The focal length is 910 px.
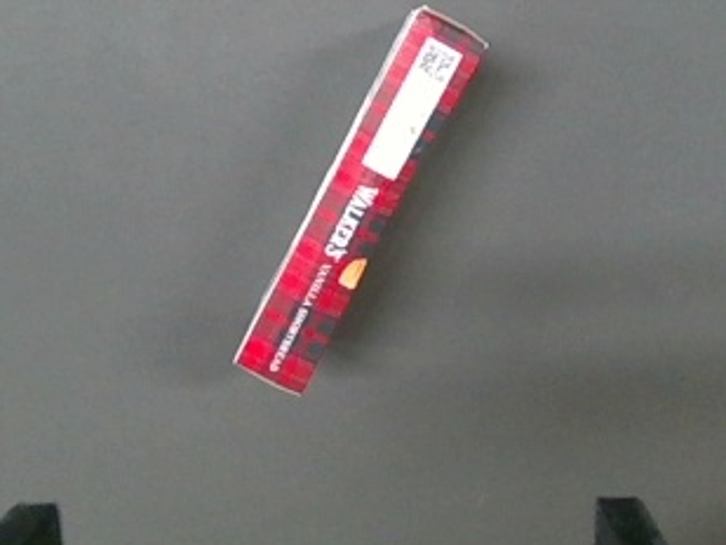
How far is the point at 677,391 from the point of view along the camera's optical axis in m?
0.577

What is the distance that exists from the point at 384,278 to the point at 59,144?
21.2cm

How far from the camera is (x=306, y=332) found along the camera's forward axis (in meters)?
0.503

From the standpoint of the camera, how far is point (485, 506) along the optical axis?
595 millimetres

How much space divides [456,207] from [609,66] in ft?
0.407

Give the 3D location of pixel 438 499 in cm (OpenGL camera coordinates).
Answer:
(4.9, -14.5, -59.4)

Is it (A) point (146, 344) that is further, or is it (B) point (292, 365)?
(A) point (146, 344)

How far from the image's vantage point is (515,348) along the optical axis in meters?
0.572

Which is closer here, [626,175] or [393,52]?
[393,52]

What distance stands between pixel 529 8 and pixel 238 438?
1.050ft

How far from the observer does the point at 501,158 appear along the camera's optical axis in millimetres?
546

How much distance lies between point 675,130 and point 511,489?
249 millimetres

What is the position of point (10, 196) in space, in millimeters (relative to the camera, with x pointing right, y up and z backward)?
(-213, 47, -555)

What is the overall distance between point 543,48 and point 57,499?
42.6 centimetres

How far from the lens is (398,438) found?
0.585 meters

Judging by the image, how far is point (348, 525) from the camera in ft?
1.962

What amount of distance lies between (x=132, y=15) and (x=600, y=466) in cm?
40.3

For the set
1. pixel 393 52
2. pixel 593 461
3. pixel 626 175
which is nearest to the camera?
pixel 393 52

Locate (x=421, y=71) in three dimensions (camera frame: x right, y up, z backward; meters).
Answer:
(0.030, 0.101, -0.453)

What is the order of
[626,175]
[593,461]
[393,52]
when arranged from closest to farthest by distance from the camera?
[393,52] < [626,175] < [593,461]

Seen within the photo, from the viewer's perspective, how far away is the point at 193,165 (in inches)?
21.65

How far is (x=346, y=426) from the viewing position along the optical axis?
0.583 metres

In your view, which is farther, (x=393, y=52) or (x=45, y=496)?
(x=45, y=496)
